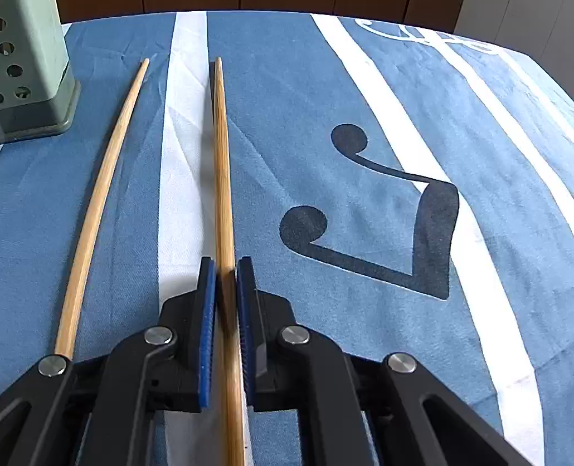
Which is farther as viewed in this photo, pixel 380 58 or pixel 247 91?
pixel 380 58

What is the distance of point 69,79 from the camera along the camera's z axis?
0.167 m

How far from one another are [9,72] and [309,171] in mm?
167

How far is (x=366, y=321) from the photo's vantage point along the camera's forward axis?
0.437 ft

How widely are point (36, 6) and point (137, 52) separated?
0.112m

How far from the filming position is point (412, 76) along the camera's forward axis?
9.94 inches

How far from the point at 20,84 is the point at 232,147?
0.122 m

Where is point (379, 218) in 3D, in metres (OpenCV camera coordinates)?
(0.045, -0.006, 0.163)

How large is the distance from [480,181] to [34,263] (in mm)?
246

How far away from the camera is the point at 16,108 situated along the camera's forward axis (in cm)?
13.7

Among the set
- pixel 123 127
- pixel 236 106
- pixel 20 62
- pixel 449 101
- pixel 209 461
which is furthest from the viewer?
pixel 449 101

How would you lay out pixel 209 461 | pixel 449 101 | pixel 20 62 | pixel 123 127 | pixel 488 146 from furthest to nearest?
pixel 449 101, pixel 488 146, pixel 123 127, pixel 20 62, pixel 209 461

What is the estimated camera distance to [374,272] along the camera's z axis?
0.479 ft

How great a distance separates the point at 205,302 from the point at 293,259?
0.054 m

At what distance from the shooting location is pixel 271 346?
0.085 metres

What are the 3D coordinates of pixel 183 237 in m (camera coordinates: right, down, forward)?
(-0.043, 0.002, 0.140)

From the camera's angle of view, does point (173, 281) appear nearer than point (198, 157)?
Yes

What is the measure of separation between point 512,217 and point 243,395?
0.587ft

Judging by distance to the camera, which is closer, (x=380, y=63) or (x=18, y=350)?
(x=18, y=350)

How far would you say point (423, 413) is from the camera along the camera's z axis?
0.200 feet

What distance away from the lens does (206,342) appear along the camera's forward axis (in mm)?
83

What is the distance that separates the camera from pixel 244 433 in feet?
0.339

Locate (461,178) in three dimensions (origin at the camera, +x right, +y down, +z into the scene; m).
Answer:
(0.108, -0.029, 0.190)
